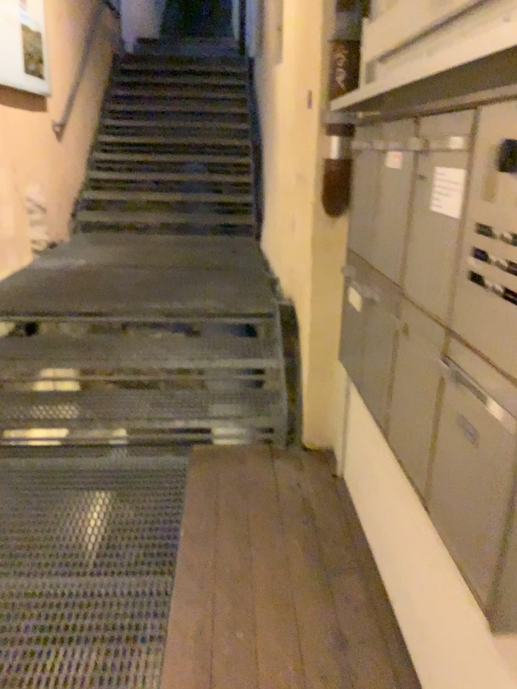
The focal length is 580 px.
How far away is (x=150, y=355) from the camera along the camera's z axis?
9.28 feet

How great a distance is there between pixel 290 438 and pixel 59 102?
3484mm

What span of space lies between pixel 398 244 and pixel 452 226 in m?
0.35

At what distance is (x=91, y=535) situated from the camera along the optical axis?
6.59ft

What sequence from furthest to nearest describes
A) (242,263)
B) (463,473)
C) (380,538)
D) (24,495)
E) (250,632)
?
(242,263)
(24,495)
(380,538)
(250,632)
(463,473)

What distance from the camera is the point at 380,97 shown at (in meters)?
1.49

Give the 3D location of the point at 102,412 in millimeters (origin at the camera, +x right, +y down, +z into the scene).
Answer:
(-700, 338, 2604)

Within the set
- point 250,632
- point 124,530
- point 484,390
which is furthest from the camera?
point 124,530

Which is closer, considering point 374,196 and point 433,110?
point 433,110

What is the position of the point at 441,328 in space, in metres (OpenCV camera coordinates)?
(0.36, -0.02, 1.11)

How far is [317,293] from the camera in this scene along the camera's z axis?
2.37 meters

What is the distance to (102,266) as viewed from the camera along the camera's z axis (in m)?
3.88

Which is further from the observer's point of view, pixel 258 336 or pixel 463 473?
pixel 258 336

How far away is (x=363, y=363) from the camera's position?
1742 millimetres

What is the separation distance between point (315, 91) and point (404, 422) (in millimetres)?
1416

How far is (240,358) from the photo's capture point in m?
2.84

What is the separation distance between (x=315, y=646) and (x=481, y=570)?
0.81m

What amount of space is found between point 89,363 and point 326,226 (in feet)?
4.36

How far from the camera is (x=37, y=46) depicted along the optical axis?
405 cm

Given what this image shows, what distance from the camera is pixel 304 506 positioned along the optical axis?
2191mm

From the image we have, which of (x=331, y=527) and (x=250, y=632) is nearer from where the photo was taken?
(x=250, y=632)

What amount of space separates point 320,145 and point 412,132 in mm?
882

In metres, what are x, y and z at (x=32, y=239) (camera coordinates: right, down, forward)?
(-1.61, -0.69, 4.11)
